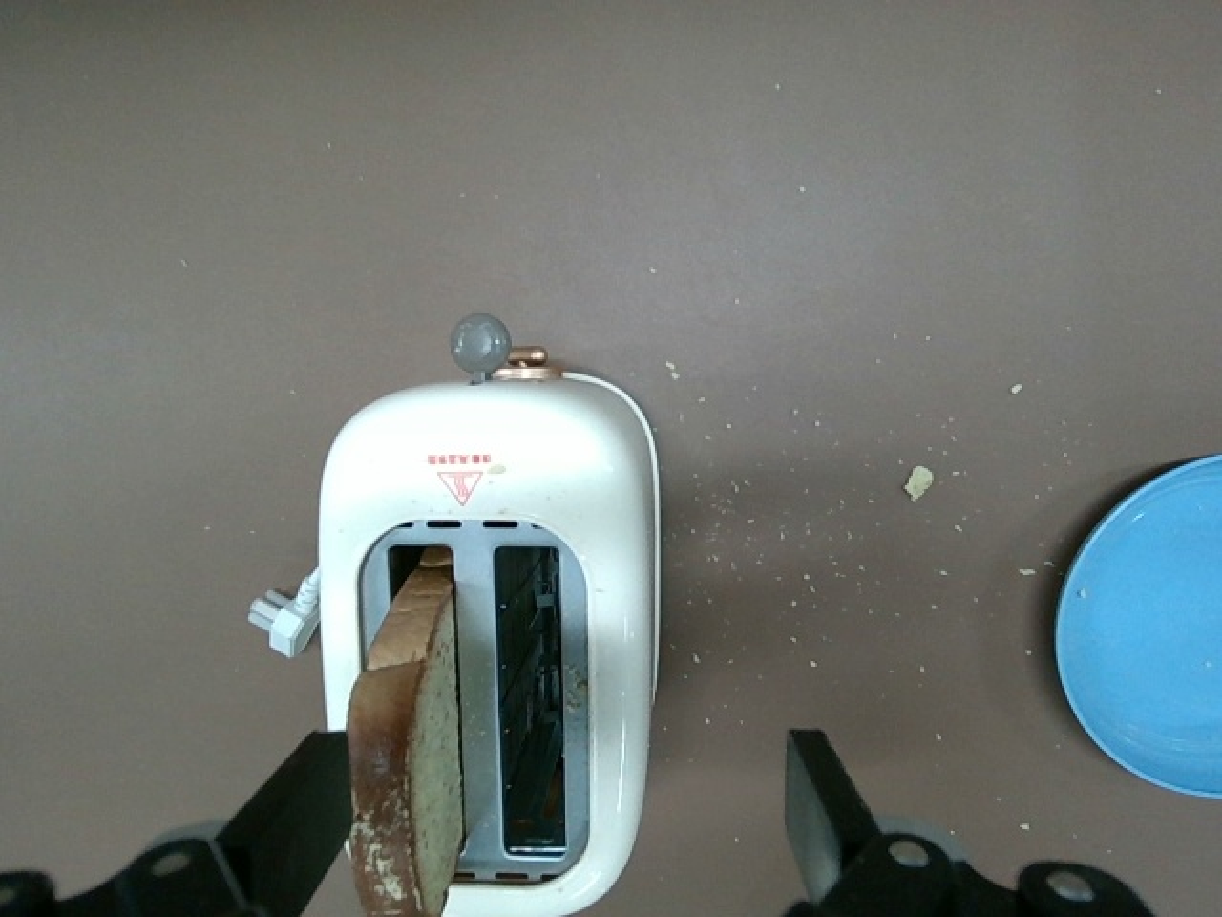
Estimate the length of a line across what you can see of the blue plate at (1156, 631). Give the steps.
True span ≈ 16.8 cm
Edges: (1137, 488), (1137, 776)
Span in the image = 776 - 488 = 288 px
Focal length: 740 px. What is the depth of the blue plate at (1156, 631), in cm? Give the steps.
Distance = focal length · true span / span in the image = 740 · 16.8 / 288 = 43.2 cm
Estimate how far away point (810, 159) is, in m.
0.41
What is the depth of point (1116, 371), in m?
0.41
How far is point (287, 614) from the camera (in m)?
0.43
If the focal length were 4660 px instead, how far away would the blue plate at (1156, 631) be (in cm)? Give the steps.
Distance = focal length · true span / span in the image = 4660 · 16.8 / 288 = 271.8 cm
